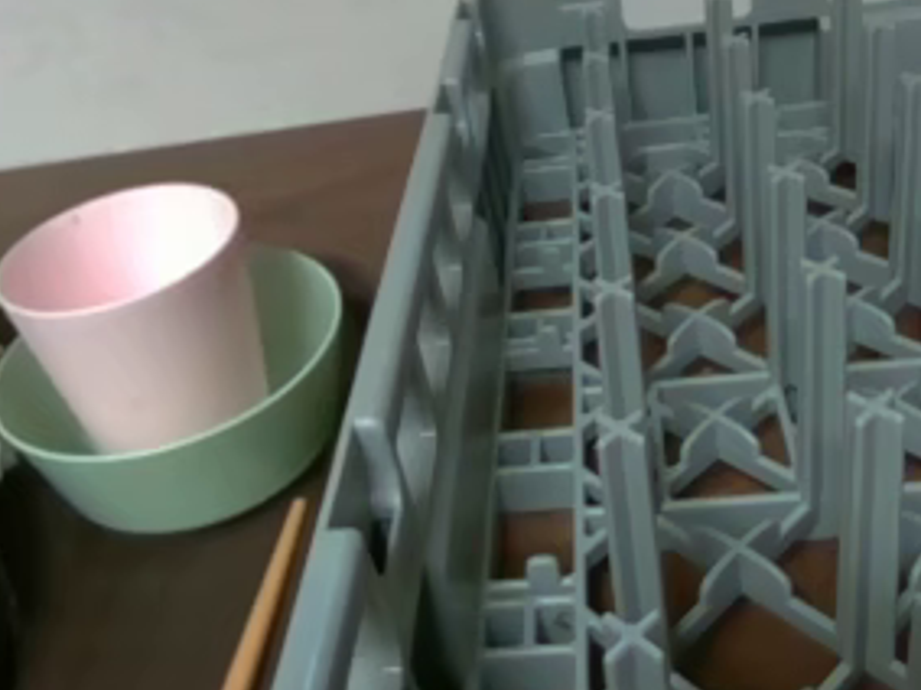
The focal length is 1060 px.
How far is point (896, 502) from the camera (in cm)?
23.6
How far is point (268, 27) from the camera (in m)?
0.600
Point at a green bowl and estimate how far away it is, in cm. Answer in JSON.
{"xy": [174, 486], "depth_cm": 31.6}
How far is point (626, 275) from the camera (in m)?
0.320
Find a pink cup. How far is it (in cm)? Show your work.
Location: (167, 330)
Edge pixels: (35, 357), (249, 277)
Size in the image = √((249 − 35)² + (357 − 277)²) = 228 px
Real size ≈ 6.6 cm
Distance from the camera = focal length × real size / size in the image = 1060 × 6.6 / 228 = 30.7 cm
